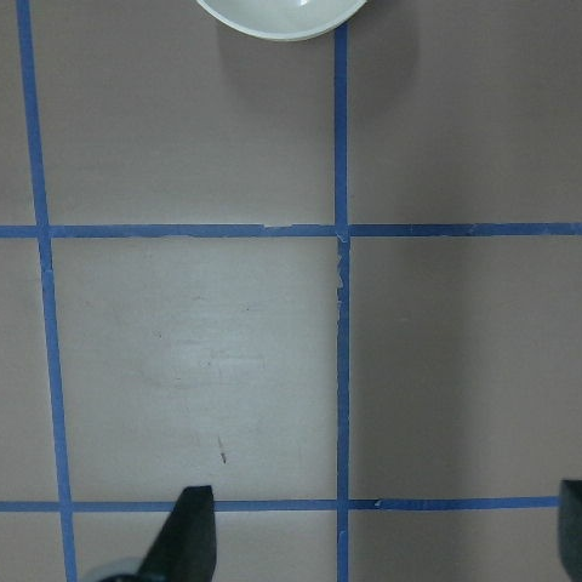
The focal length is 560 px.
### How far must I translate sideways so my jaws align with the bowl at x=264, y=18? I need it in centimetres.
Left by 7.0 centimetres.

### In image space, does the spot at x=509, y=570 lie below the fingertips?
Yes.

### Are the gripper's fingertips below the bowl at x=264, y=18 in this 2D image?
Yes.

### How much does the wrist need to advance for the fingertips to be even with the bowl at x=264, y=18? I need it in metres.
Roughly 0.285 metres.

